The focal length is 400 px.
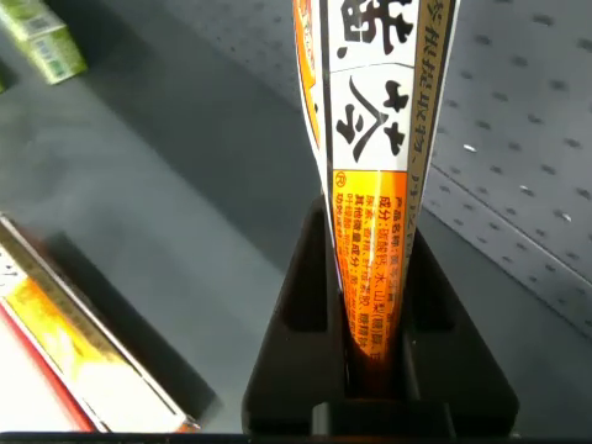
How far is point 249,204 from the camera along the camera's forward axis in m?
0.365

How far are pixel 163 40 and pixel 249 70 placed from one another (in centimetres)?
10.6

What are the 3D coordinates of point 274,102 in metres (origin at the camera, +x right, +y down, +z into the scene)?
(-0.022, -0.123, 0.421)

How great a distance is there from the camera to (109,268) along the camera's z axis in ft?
1.117

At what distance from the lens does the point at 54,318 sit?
25.1 centimetres

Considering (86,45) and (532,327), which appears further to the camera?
(86,45)

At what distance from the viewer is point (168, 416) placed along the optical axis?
23.2 centimetres

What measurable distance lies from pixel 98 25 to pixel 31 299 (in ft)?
1.134

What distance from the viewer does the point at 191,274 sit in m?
0.341

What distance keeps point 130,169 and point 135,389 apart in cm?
21.5

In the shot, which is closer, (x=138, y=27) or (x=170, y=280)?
(x=170, y=280)

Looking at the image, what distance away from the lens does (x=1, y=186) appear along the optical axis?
374 mm

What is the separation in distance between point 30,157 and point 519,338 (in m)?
0.454

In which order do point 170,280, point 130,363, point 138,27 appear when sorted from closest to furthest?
1. point 130,363
2. point 170,280
3. point 138,27

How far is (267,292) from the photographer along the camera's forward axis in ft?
1.085

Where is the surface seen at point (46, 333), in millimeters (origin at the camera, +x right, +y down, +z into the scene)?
(-145, 65, 247)

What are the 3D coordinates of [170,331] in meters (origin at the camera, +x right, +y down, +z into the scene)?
(-0.095, 0.083, 0.316)

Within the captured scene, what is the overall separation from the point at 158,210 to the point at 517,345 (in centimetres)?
32.0

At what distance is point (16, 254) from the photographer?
272mm

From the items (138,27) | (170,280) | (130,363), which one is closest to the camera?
(130,363)

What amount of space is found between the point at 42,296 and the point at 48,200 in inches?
5.67

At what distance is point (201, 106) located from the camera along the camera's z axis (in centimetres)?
41.8

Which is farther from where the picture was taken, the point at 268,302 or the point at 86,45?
the point at 86,45
